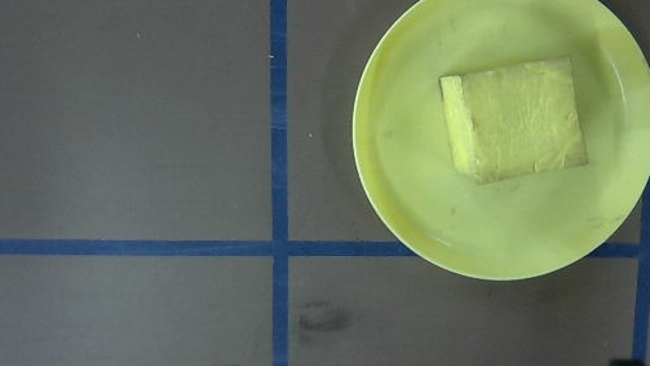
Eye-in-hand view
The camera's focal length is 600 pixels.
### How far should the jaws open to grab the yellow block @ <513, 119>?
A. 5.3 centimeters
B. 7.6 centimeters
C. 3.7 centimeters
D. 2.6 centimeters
B. 7.6 centimeters

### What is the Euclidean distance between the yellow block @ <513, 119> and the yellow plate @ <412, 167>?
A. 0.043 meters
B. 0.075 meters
B. 0.075 meters

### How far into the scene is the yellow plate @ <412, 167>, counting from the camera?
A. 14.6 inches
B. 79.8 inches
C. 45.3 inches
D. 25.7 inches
A. 14.6 inches

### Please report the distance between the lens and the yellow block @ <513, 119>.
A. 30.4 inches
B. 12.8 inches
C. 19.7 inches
B. 12.8 inches

